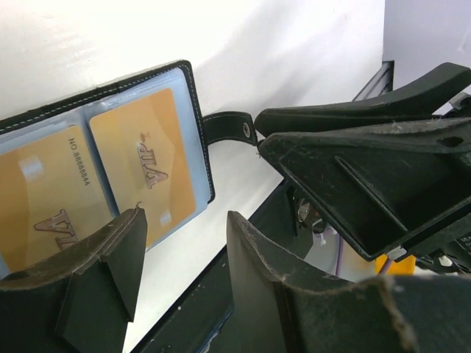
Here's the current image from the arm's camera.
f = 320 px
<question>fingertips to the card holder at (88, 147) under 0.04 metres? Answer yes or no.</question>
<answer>No</answer>
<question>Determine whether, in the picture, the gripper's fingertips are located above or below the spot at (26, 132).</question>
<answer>Below</answer>
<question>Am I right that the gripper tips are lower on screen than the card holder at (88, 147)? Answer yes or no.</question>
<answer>Yes</answer>
